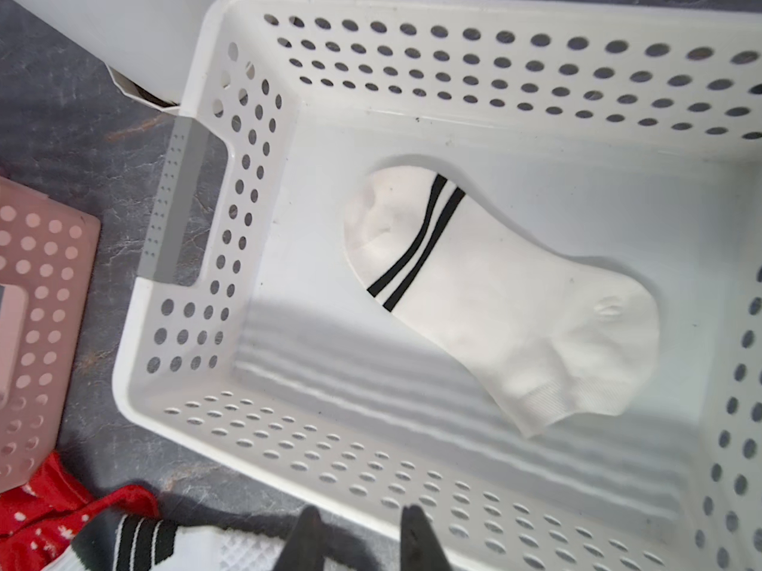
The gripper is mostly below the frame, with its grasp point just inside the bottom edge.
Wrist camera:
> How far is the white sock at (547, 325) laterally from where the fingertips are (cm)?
For the white sock at (547, 325): 10.1 cm to the right.
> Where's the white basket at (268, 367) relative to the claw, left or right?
Left, as far as I can tell.
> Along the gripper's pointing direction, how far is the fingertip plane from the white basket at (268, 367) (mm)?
Around 157 mm forward.
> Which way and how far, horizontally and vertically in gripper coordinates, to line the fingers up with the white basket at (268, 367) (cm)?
The alignment correction needed for the white basket at (268, 367) in gripper coordinates is 6.0 cm to the left and 6.5 cm down.
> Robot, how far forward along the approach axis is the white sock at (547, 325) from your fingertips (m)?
It's 0.127 m.
